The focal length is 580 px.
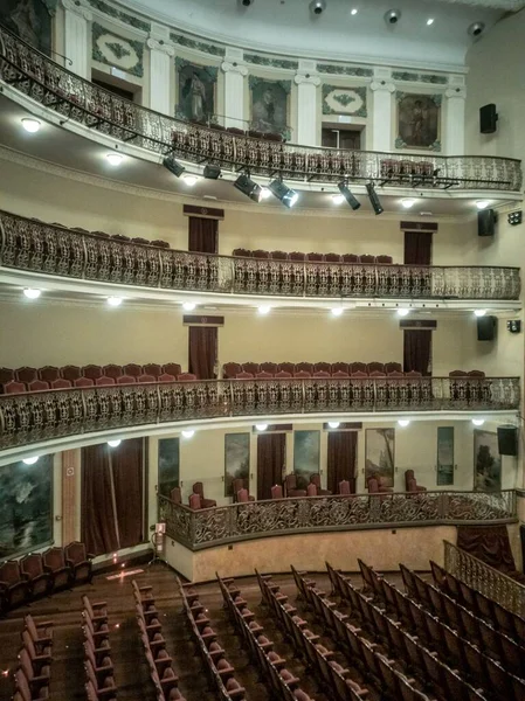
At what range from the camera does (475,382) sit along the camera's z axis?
15.3m

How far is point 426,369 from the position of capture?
17.2m

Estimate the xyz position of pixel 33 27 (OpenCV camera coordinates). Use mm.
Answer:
(-4880, -6884, 12289)

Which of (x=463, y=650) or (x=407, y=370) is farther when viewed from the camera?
(x=407, y=370)

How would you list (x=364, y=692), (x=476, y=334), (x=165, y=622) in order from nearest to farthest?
(x=364, y=692) < (x=165, y=622) < (x=476, y=334)

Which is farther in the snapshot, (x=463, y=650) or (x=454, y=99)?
(x=454, y=99)

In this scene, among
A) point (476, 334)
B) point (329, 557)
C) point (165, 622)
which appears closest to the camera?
point (165, 622)

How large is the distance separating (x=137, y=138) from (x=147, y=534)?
947cm

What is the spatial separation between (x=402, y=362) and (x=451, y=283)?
9.27 ft

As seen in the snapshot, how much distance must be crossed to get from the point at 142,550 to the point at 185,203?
29.6 feet

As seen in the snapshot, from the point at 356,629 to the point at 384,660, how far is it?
2.07 metres

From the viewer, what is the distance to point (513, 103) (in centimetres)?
1559

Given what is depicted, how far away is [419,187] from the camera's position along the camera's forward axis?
15.7 m

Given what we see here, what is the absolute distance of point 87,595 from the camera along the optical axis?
39.0 feet

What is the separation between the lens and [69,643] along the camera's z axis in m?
9.91

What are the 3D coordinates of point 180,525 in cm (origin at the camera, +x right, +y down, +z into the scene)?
(-187, 400, 1322)

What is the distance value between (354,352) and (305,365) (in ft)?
6.29

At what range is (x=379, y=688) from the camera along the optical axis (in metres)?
8.88

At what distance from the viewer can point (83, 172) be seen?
13570mm

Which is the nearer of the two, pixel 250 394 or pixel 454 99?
pixel 250 394

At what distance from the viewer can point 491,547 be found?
14.3m

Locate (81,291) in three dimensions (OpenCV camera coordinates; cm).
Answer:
(-346, -113, 1102)

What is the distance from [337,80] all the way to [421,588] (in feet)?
45.5
